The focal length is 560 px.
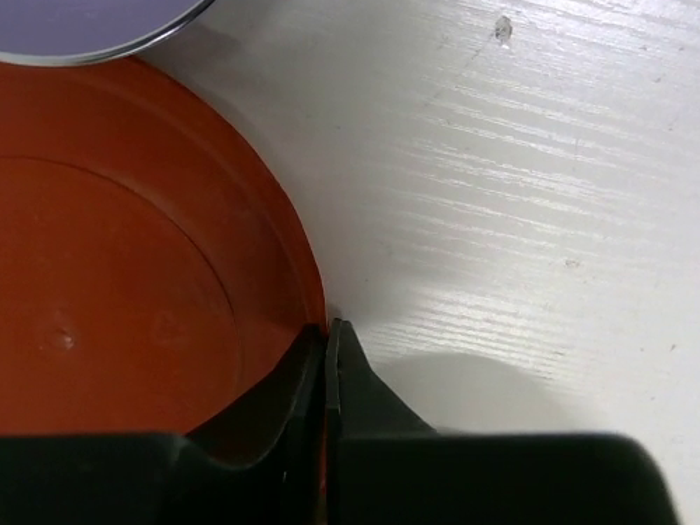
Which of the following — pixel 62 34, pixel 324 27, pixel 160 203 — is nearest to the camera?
pixel 62 34

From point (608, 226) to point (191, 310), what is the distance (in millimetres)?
114

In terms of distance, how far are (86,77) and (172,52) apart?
2.3 centimetres

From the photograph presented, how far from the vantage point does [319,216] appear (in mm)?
142

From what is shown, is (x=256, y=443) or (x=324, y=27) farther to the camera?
(x=324, y=27)

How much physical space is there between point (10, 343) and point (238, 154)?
9.2 centimetres

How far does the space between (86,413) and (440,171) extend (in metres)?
0.13

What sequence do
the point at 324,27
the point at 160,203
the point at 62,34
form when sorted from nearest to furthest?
the point at 62,34, the point at 324,27, the point at 160,203

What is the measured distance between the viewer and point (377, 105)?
13.0 centimetres

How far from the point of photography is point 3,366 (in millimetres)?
165

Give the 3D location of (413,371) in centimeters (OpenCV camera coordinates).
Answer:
(1.8, 3.2, 16.0)

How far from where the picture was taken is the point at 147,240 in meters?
0.15

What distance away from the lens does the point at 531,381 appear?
0.523 feet

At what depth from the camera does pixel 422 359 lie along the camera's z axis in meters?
0.16

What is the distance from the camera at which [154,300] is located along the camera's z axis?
0.512 ft

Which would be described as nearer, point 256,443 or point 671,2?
point 256,443

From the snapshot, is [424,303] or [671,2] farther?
[424,303]

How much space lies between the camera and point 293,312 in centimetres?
15.4

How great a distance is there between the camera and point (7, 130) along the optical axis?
0.14 meters

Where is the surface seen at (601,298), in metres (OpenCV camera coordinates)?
(0.067, 0.010, 0.147)

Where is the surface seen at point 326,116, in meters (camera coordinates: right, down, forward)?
(-0.005, -0.035, 0.132)

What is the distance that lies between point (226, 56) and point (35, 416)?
4.95 inches

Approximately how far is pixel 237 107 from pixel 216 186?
0.070 feet
